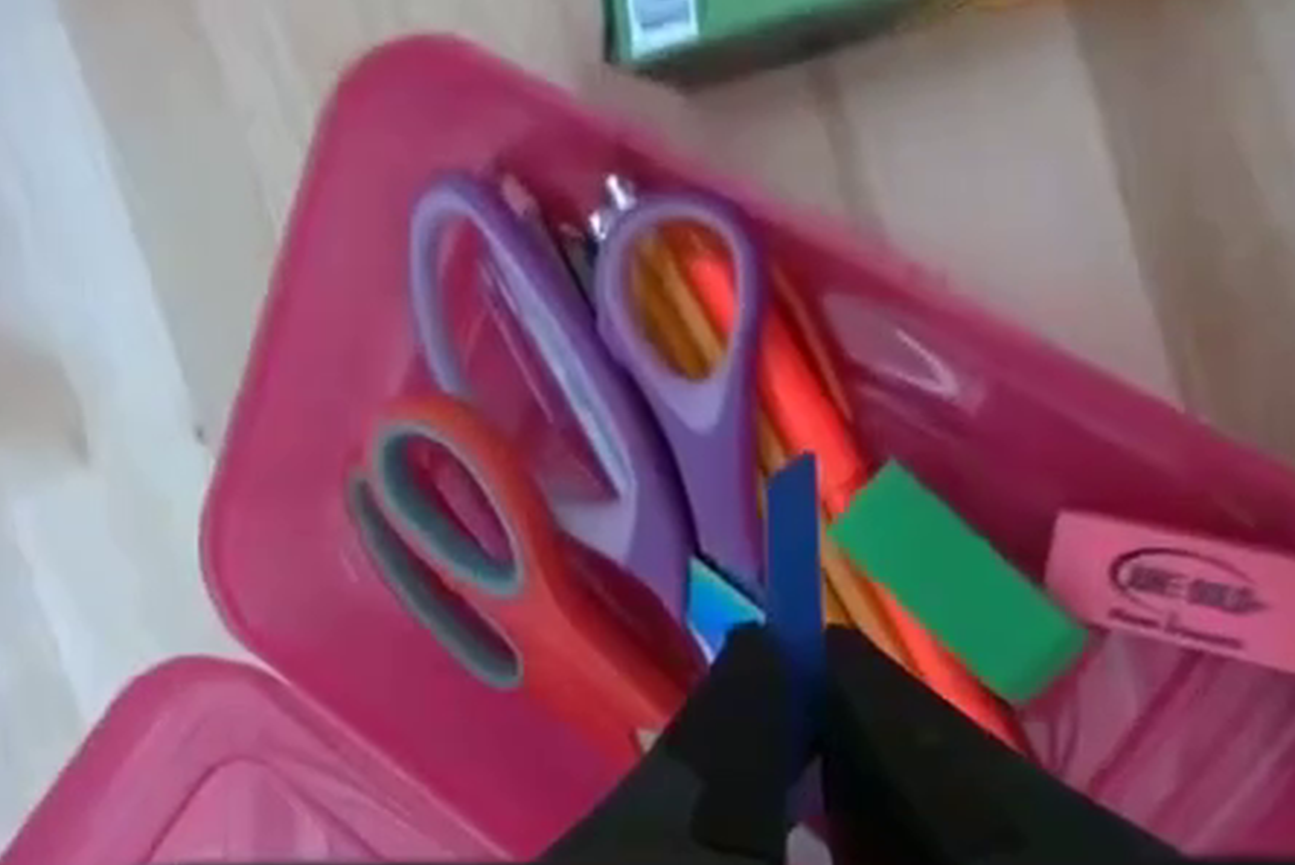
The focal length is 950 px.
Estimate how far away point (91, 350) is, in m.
0.27
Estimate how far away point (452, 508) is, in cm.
19.9
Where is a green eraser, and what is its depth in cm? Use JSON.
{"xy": [906, 540], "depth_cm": 17.2}
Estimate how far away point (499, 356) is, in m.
0.20
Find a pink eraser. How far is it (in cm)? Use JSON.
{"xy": [1255, 604], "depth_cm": 16.1}
